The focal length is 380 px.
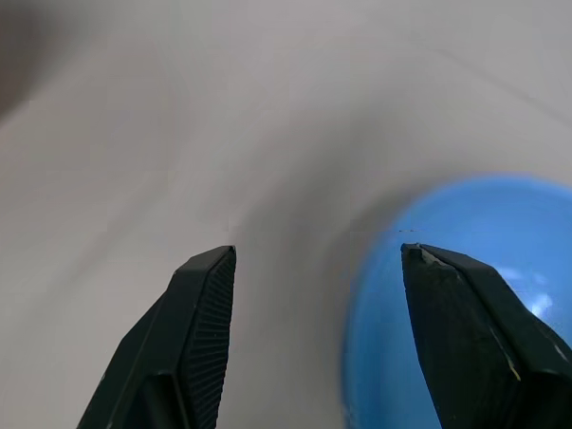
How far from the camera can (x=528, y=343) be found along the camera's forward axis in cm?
5.9

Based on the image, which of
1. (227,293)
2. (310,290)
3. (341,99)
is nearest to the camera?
(227,293)

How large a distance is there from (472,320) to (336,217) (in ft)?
0.37

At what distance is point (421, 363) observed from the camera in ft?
0.29

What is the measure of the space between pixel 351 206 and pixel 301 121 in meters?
0.05

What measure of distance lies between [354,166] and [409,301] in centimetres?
10.2

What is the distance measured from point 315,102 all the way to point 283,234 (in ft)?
0.26

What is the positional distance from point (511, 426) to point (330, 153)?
0.485ft

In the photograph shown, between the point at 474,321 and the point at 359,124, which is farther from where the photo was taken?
the point at 359,124

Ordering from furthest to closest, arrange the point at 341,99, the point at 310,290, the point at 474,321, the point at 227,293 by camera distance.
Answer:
1. the point at 341,99
2. the point at 310,290
3. the point at 227,293
4. the point at 474,321

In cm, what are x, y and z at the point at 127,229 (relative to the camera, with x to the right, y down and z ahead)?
(-6.6, 0.6, 15.6)

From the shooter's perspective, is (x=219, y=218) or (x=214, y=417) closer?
(x=214, y=417)

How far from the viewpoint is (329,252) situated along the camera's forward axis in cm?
16.8

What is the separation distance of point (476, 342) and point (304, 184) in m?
0.12

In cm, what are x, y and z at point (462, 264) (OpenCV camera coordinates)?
(3.6, 1.0, 7.5)

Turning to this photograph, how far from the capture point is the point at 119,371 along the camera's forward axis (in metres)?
0.06

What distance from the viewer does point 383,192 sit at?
186mm

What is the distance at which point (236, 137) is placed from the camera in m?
0.18

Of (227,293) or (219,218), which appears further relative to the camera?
(219,218)

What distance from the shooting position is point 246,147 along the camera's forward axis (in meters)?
0.18

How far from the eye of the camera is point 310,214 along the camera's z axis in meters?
0.18

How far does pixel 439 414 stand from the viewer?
0.255ft

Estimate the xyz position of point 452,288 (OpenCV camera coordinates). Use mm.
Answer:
(33, 14, 73)
